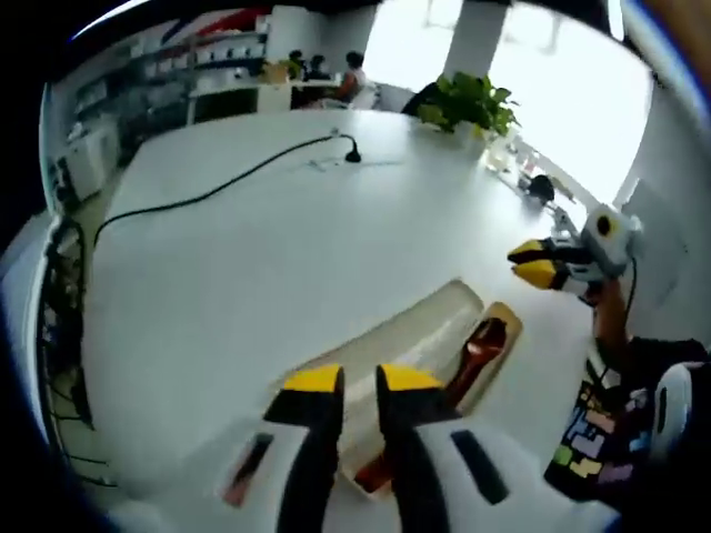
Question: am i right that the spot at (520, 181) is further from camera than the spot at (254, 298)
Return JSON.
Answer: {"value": true}

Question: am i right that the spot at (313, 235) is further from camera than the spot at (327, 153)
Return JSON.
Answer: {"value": false}

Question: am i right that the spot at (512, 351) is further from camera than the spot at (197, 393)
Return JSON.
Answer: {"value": true}

